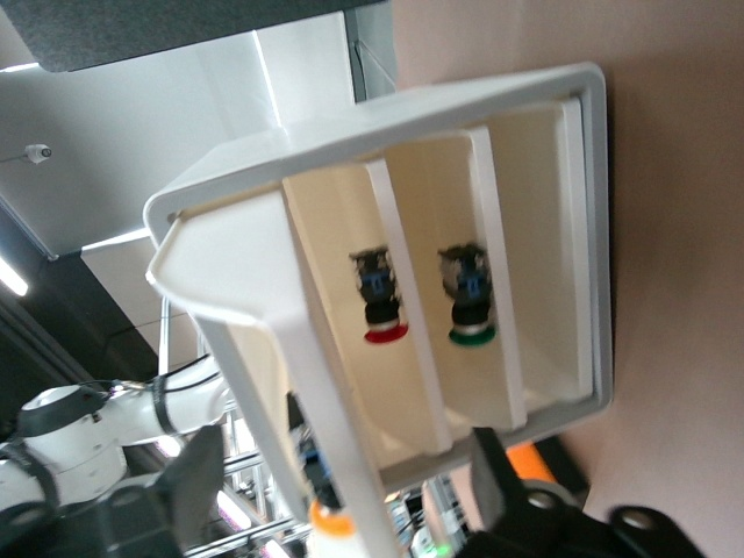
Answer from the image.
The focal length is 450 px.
### Do I correct left or right to get aligned with the red-capped button at (380,305)?
right

### Along the line the hand is pointing, how far ahead of the fingertips does the red-capped button at (380,305) lie? Round it.
0.22 m

